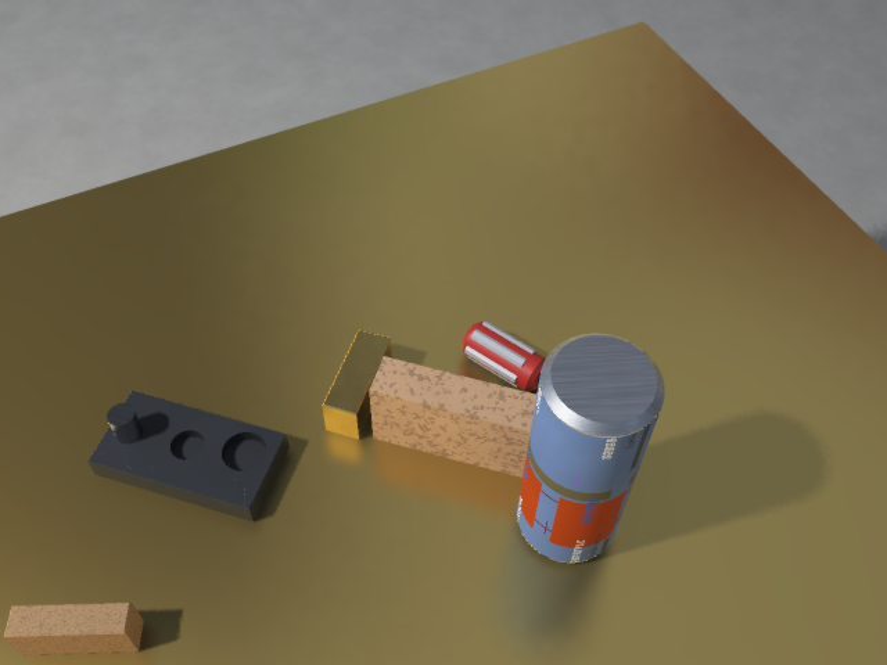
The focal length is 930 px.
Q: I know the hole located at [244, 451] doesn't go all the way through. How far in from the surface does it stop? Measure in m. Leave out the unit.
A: 0.008
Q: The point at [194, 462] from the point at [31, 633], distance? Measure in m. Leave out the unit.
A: 0.112
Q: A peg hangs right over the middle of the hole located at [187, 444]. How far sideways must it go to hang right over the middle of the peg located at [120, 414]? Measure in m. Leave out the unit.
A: 0.033
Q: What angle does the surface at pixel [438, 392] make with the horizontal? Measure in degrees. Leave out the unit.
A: 0
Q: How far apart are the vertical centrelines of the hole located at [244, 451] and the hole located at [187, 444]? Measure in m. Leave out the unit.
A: 0.031
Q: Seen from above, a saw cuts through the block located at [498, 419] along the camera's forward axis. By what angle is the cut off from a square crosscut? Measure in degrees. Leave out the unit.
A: 17
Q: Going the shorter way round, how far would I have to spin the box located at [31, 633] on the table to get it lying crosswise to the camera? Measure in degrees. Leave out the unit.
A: 2
